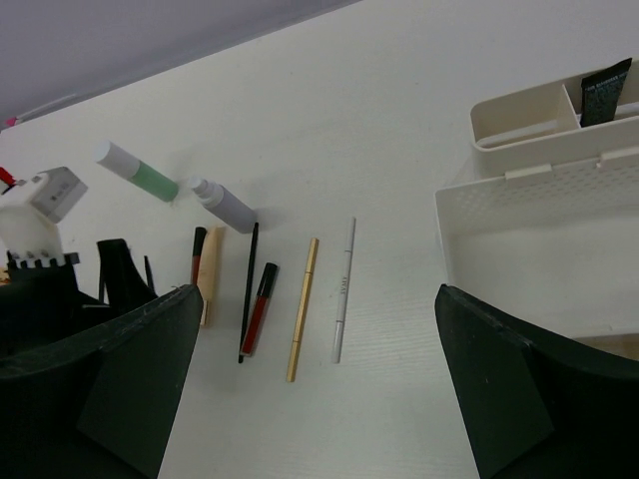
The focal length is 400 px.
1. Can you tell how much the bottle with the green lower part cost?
No, I can't tell its price just from looking at it.
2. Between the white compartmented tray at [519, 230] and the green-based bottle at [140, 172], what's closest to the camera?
The white compartmented tray
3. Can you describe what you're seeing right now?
I see a pale tabletop with several pens and thin sticks laid out, two small bottles nearby, white plastic containers on the right, and dark gripper fingers in the foreground.
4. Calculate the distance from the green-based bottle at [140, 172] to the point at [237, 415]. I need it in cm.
31.1 cm
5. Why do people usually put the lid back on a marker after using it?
They do it to stop the ink in the tip from drying out.
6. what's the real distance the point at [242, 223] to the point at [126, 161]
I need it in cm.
16.0 cm
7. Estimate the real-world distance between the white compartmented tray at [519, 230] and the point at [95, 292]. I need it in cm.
53.2 cm
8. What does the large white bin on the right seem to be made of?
White plastic
